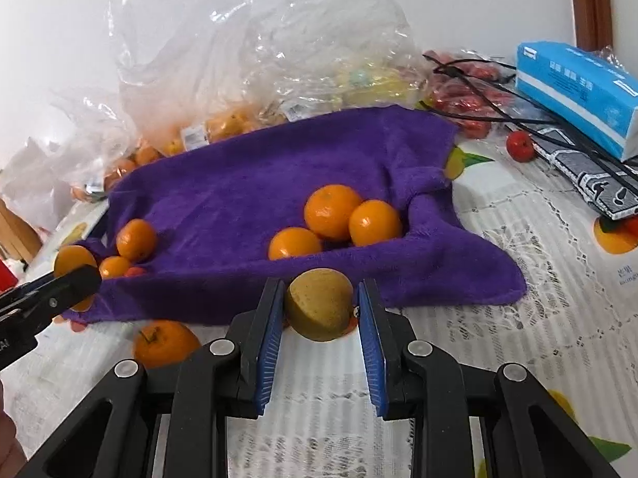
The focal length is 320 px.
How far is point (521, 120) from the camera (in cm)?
24.3
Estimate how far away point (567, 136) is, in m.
0.220
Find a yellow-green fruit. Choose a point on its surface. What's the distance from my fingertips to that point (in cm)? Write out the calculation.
Where the fingertips would meet: at (323, 294), depth ≈ 12.9 cm
Yellow-green fruit: at (321, 303), depth ≈ 10.8 cm
Forward = object depth - fingertip depth = 10.8 - 12.9 = -2.1 cm
Right of the fingertips ≈ -0.1 cm
Down from the fingertips ≈ -0.3 cm
Total distance = √(forward² + right² + down²) = √((-2.1)² + (-0.1)² + (-0.3)²) = 2.1 cm
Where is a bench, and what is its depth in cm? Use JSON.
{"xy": [547, 268], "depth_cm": 15.3}
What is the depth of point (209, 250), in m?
0.250
